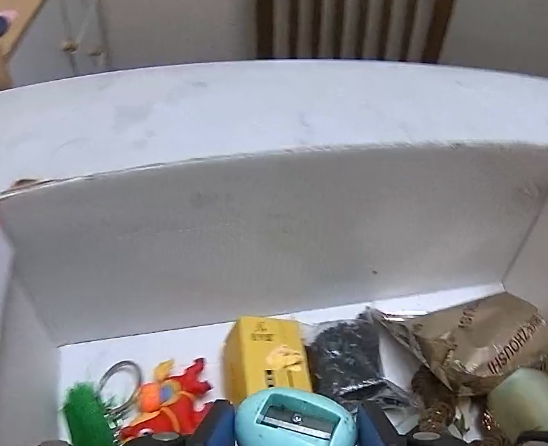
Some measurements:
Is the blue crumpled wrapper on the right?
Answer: There is a crumpled wrapper on the right, but it is brown, not blue.
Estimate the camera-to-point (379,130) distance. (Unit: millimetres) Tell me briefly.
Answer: The camera is 415 millimeters from point (379,130).
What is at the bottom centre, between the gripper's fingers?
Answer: a turquoise pencil sharpener
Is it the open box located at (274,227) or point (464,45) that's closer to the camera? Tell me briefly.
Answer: That's the open box located at (274,227).
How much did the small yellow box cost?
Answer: I can't tell its price from the photo.
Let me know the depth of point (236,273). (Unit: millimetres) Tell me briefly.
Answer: Roughly 252 millimeters.
